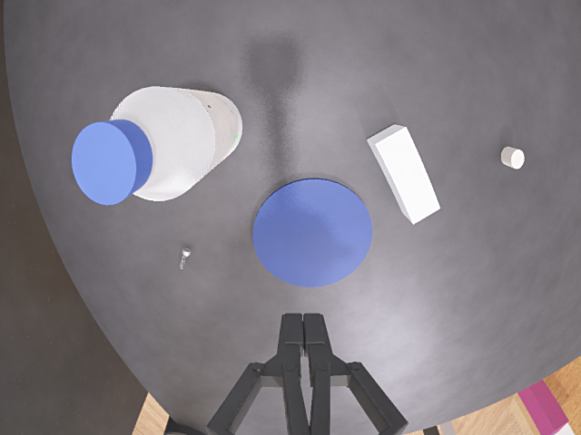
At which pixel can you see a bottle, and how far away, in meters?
(155, 145), 0.098 meters

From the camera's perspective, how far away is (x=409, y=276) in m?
0.263

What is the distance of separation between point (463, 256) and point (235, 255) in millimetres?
227

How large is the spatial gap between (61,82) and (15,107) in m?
0.083

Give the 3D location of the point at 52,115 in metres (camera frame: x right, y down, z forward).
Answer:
(-0.234, -0.100, 0.199)

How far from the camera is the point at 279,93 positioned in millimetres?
201

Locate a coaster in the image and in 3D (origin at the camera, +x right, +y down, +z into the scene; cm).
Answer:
[312,232], at (1.9, 1.3, 24.0)

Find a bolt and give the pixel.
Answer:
(184, 256)

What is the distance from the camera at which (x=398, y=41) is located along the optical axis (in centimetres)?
18.2

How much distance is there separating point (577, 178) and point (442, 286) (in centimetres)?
22.7

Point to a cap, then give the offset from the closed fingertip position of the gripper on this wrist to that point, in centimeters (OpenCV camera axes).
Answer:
(512, 157), offset (19.3, -11.3, 4.3)

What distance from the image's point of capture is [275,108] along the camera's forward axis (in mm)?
205

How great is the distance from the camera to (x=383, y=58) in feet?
0.619

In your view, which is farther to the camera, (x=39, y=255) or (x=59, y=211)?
(x=39, y=255)

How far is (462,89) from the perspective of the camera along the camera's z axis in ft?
0.637

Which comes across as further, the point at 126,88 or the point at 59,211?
the point at 59,211

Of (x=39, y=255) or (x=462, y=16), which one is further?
(x=39, y=255)

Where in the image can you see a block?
(404,172)

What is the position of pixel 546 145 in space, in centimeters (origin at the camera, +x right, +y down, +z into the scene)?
(26.7, -7.5, 20.7)

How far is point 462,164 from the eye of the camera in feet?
0.719

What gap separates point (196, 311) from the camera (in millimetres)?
281

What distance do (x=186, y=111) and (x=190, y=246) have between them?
0.536 feet
